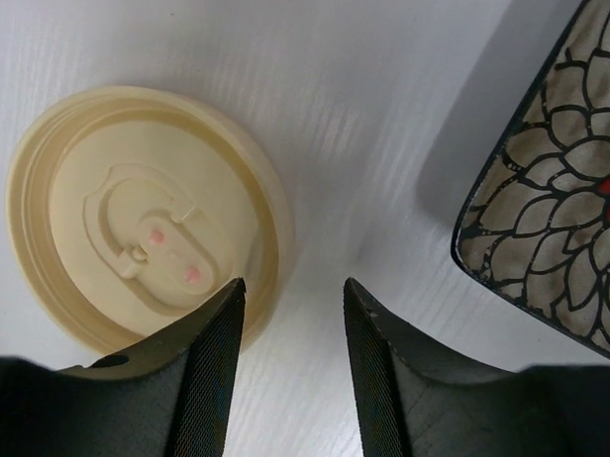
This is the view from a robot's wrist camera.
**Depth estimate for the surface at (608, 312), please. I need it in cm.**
About 12.6cm

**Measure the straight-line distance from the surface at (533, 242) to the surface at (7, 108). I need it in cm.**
About 20.9cm

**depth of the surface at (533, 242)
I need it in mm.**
About 124mm

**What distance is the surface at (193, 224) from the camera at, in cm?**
About 15.6cm

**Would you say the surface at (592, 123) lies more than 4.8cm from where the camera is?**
Yes

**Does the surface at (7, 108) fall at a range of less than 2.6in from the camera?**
No

